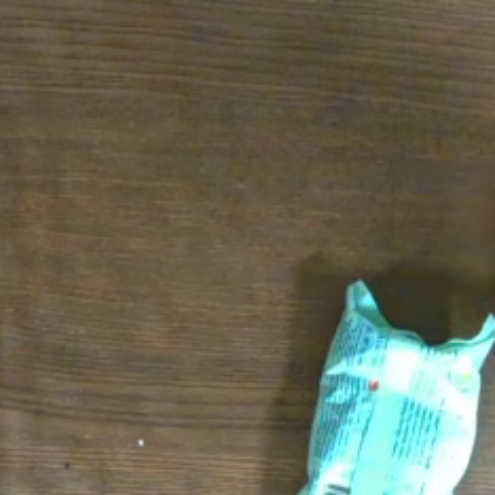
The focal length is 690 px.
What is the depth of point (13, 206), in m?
0.339
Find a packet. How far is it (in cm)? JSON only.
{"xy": [398, 422], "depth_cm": 30.9}
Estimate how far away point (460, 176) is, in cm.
35.0
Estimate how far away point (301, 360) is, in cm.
34.0
